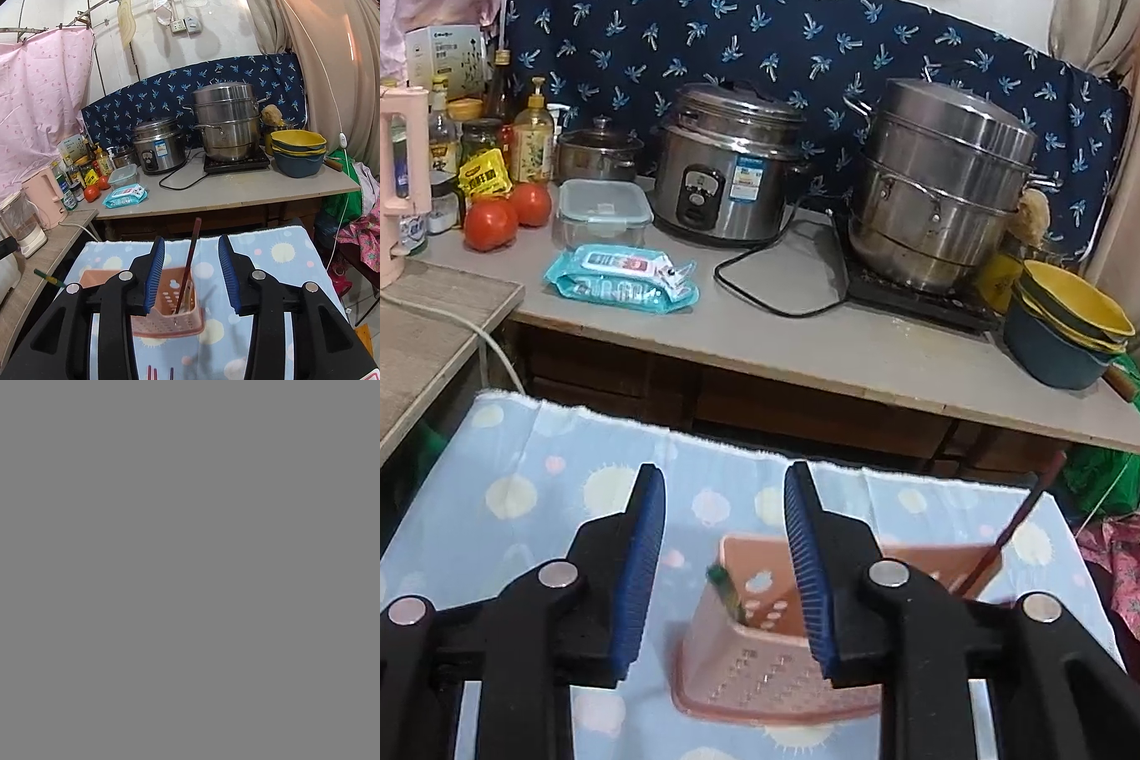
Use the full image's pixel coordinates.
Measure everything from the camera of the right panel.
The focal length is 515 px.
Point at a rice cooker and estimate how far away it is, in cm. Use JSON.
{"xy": [727, 173], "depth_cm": 79.8}
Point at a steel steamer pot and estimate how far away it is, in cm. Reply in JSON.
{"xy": [944, 198], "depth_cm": 69.8}
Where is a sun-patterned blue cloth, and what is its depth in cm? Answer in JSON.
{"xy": [555, 469], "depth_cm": 43.4}
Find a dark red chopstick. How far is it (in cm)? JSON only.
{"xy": [1013, 526], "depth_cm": 27.6}
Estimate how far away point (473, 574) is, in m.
0.327
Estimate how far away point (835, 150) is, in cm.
105.0
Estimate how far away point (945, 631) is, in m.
0.062
